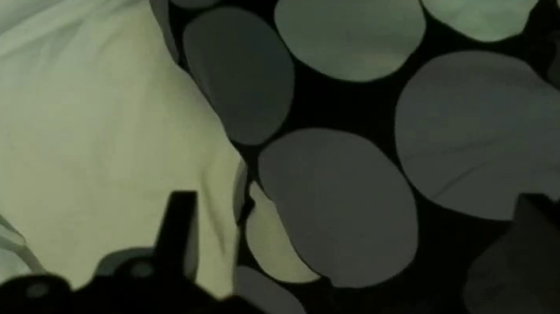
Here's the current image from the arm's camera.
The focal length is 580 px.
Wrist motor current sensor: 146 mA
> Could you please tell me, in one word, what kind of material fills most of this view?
Fabric
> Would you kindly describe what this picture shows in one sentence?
A dim close-up shows a pale, plain cloth on the left beside a dark cloth with large grey and whitish rounded spots, with dark gripper parts along the bottom edge.
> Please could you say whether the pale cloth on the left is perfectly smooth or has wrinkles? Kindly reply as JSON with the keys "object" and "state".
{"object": "pale cloth", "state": "wrinkled"}
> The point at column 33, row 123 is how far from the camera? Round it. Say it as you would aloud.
fifty-one centimetres
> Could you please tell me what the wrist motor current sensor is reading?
It reads 146 mA.
